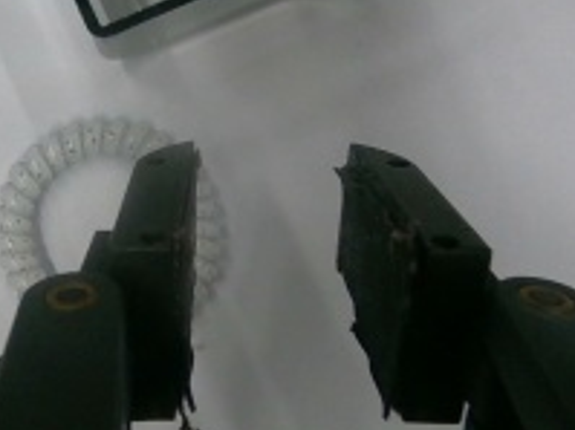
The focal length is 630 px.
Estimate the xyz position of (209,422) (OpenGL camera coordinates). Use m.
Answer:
(-0.020, -0.053, -0.163)

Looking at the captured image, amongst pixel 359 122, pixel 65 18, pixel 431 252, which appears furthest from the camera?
pixel 359 122

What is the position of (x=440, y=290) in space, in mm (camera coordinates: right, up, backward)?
(18, -9, -78)

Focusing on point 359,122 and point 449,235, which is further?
point 359,122

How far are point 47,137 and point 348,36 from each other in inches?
3.14

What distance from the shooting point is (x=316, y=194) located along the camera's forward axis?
16.3 centimetres

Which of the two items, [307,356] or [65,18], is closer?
[65,18]

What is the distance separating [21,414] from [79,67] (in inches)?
4.26

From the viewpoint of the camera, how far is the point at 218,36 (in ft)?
0.50

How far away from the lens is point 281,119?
15.9 centimetres

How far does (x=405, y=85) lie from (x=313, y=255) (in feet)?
0.17

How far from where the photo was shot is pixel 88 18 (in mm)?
103

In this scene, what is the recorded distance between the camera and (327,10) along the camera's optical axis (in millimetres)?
159

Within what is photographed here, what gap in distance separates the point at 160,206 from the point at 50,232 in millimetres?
75

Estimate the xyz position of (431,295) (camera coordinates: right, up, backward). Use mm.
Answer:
(17, -9, -78)

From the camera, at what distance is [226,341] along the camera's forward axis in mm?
162

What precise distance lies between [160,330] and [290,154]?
9.2 centimetres

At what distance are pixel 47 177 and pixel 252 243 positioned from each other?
0.176ft

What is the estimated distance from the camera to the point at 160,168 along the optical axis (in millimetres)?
96

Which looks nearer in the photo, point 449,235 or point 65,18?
point 449,235

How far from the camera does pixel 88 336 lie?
6.5 centimetres

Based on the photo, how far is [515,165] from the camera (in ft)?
0.58

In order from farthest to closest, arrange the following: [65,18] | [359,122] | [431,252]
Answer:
[359,122]
[65,18]
[431,252]
